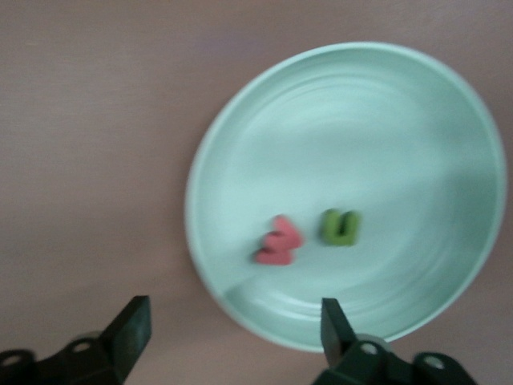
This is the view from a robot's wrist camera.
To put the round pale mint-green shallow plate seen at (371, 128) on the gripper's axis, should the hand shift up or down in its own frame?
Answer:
up
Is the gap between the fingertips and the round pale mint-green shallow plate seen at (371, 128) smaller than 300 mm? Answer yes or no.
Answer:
yes
